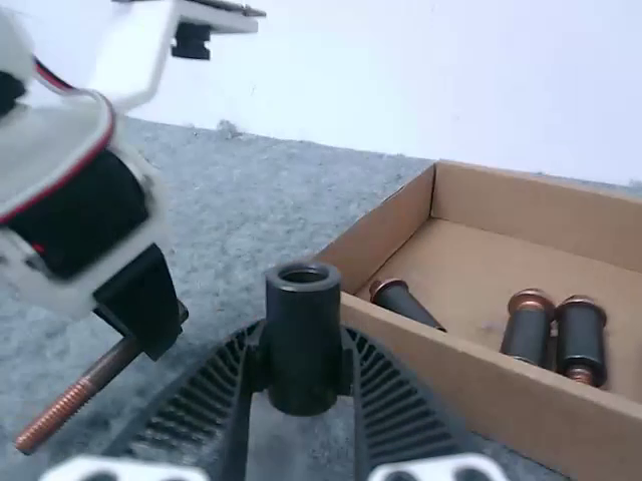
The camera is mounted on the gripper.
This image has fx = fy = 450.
If I'm looking through this camera, how far away is the spot at x=547, y=302? Use a full sentence.
Answer: The distance from the camera to the spot at x=547, y=302 is 20.8 centimeters.
How far from the black sleeve seen at x=302, y=327 is the spot at x=514, y=424? Use a full sentence.
Answer: A string stretched from the spot at x=514, y=424 to the black sleeve seen at x=302, y=327 would measure 9.6 centimeters.
How far off is the spot at x=235, y=62 from the spot at x=571, y=386? Use a full sentence.
Answer: Measured in 3D, the distance from the spot at x=571, y=386 to the spot at x=235, y=62 is 44.6 centimeters.
Report the depth difference of the spot at x=375, y=129 with respect to the spot at x=514, y=424. Use a full sentence.
Answer: From the viewpoint, the spot at x=375, y=129 is farther than the spot at x=514, y=424 by approximately 28.4 centimeters.
I'd like the distance from the camera to the black sleeve seen at x=302, y=327. Use a full sentence.
Answer: Seen from the camera, the black sleeve seen at x=302, y=327 lies at a depth of 10.7 centimeters.
The spot at x=97, y=329 is it farther from camera than the spot at x=571, y=386?
Answer: Yes.
What distance is the spot at x=578, y=173 from the camera at? Use a full sentence.
Answer: The range from the camera to the spot at x=578, y=173 is 37.6 centimeters.
I need to know: is the spot at x=235, y=62 over 100 centimeters from the camera?
Answer: No.
